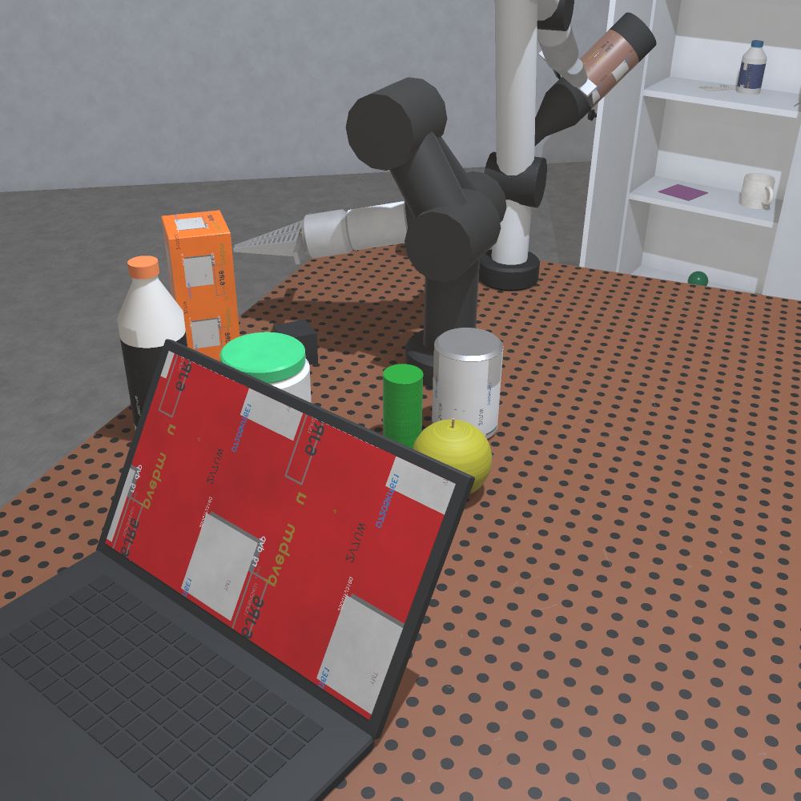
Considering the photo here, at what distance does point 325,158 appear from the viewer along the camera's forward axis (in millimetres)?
3786

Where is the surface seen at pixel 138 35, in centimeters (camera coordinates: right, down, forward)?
(-95.3, -132.9, 342.0)

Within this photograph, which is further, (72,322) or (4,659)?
(72,322)

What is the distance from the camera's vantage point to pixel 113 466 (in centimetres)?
99.1

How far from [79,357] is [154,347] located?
1627 millimetres

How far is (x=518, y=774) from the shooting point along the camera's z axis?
671mm

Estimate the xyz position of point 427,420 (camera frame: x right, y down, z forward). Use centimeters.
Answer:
(3.1, 2.3, 107.4)

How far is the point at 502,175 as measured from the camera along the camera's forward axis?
4.292ft

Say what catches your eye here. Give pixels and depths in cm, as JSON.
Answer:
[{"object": "cylinder", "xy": [402, 403], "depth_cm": 99.2}, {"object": "box", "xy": [203, 278], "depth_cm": 105.6}]

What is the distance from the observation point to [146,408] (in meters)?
0.843

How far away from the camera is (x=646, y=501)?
3.106 ft

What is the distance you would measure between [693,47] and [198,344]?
2.083 m

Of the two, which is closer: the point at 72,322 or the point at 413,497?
the point at 413,497

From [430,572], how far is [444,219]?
1.585 ft

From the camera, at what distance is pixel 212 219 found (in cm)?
107.5

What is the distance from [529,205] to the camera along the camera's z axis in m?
1.325

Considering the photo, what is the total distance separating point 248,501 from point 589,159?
3552 millimetres

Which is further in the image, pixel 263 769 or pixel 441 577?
pixel 441 577
